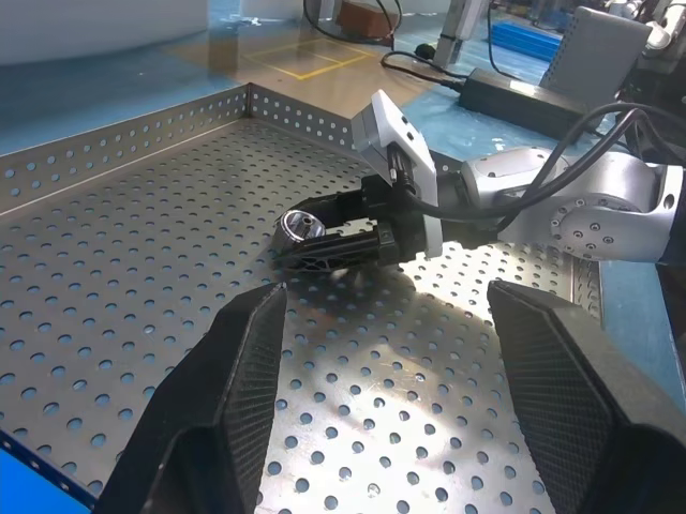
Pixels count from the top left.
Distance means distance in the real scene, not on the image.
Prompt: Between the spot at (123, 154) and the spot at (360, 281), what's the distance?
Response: About 23.0 centimetres.

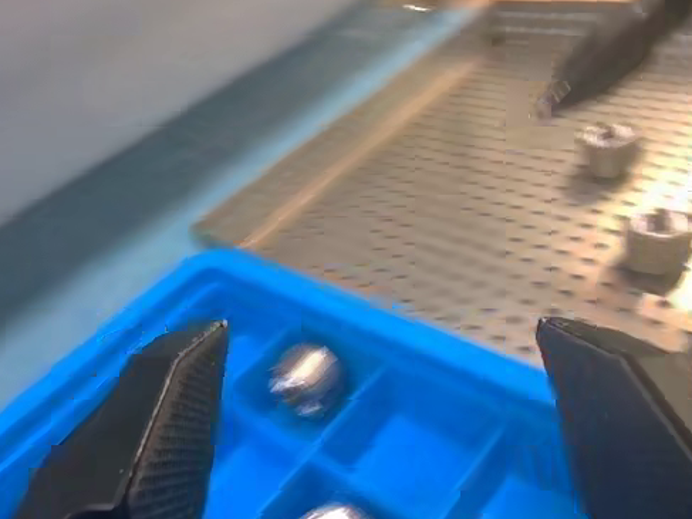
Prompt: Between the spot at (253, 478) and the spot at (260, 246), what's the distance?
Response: About 19.9 centimetres.

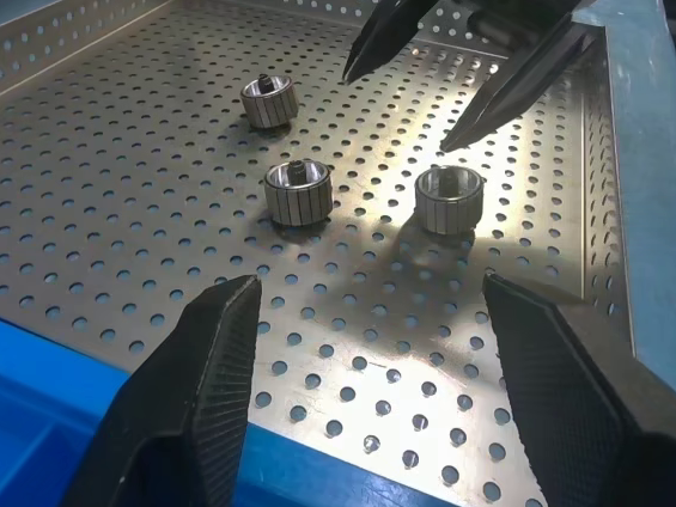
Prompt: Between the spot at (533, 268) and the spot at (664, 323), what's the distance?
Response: About 5.9 centimetres.

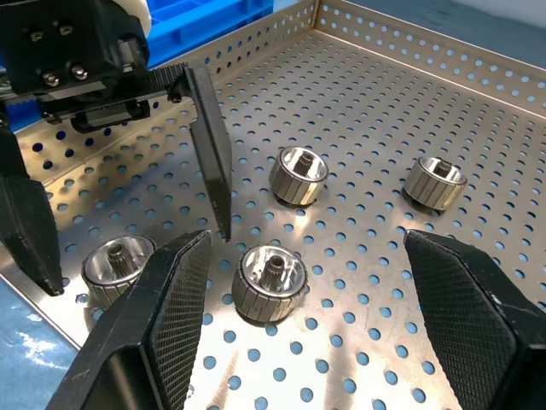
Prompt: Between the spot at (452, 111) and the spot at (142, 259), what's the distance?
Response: About 30.1 centimetres.

